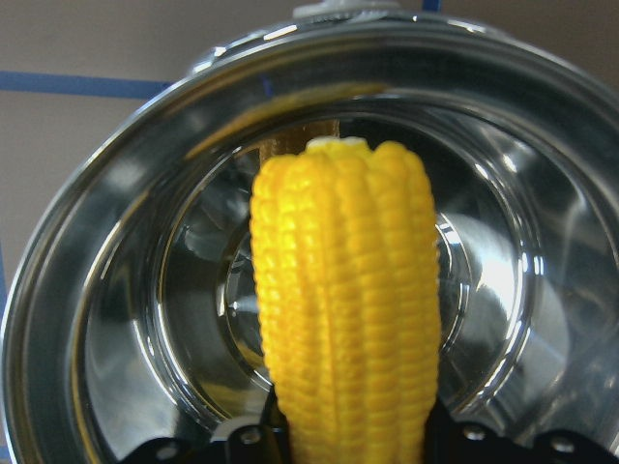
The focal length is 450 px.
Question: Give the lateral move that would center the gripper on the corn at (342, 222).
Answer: 4 mm to the left

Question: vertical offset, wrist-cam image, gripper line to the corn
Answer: 65 mm up

